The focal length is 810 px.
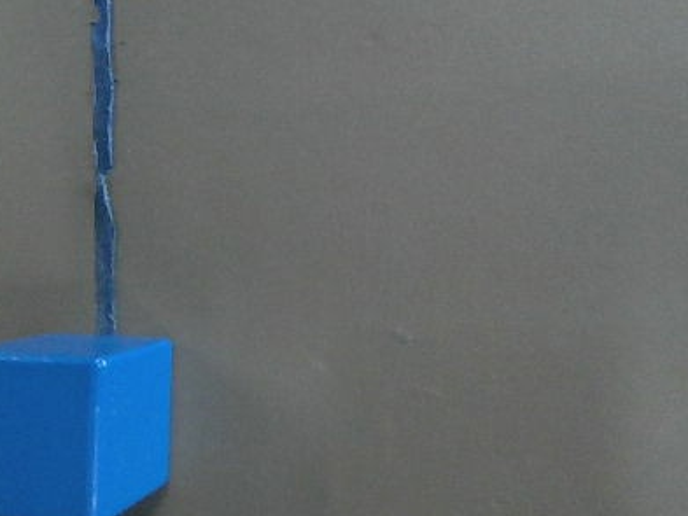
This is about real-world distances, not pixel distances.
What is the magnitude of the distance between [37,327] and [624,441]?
210 millimetres

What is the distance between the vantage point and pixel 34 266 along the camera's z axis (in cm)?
30.6

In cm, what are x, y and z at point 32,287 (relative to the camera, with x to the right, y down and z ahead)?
(-11.5, 1.1, 30.7)

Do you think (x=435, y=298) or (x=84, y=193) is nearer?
(x=435, y=298)

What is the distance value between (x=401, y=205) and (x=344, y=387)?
0.065 metres

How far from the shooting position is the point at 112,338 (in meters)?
0.291

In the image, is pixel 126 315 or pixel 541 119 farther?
pixel 126 315

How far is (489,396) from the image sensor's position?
0.270 m

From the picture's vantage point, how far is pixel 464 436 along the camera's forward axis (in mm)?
272

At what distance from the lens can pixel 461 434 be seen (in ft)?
0.894

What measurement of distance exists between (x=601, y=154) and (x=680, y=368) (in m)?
0.072

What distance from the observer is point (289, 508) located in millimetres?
287

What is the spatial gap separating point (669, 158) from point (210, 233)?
0.158 meters

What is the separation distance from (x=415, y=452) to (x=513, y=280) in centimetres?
6.6

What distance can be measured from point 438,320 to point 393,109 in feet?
0.242

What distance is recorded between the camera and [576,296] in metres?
0.263

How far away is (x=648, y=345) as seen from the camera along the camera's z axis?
0.846ft

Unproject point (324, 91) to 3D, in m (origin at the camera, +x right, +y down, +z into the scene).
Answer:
(-0.007, -0.058, 0.279)

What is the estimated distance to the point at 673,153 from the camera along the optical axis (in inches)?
10.00

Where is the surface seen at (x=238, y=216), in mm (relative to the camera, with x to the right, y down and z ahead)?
(-37, -15, 288)
